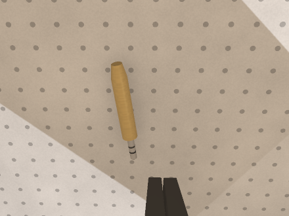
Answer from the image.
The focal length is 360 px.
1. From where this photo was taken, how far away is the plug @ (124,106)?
169 mm.
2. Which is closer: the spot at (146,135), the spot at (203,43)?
The spot at (203,43).
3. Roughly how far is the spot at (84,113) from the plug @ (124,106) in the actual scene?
24 mm.
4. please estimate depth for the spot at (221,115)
180 mm.
